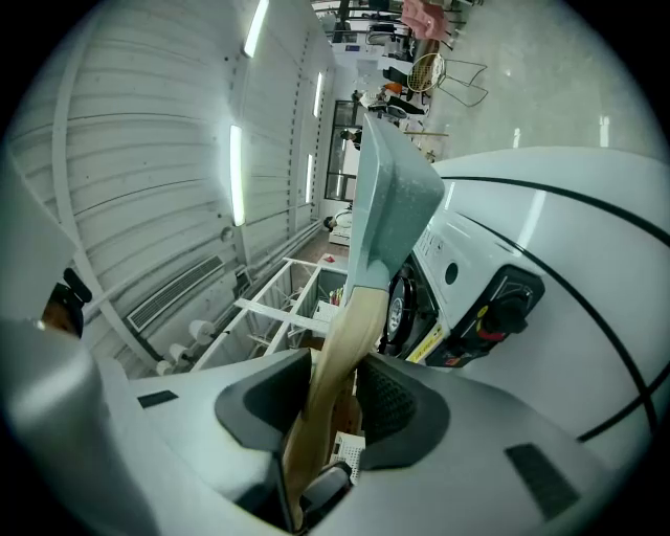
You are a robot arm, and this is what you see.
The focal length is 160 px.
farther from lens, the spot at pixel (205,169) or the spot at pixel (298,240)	the spot at pixel (298,240)
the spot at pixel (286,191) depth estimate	326 cm
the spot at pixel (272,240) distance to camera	323 cm
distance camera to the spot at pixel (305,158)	351 cm
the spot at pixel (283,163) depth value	282 cm
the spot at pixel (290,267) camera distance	215 cm
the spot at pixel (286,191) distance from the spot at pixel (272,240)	117 cm
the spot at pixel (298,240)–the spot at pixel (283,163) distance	172 cm
